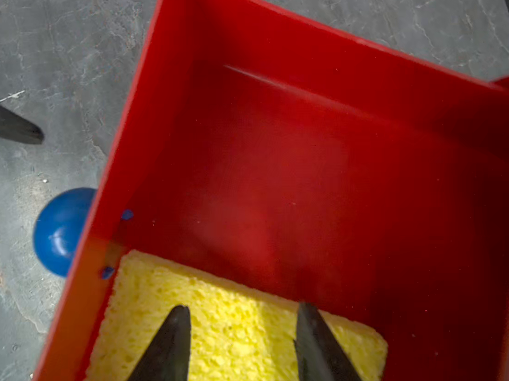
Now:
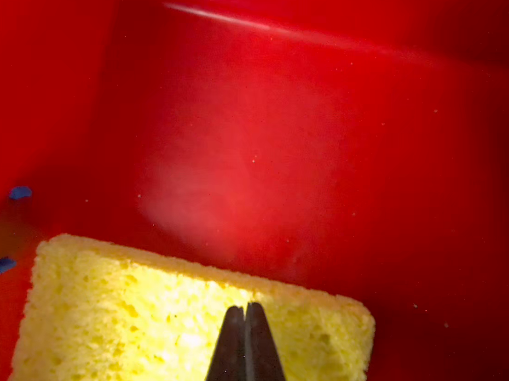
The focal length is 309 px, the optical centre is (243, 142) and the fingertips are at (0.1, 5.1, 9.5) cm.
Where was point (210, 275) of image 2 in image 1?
[258, 296]
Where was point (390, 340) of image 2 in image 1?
[398, 360]
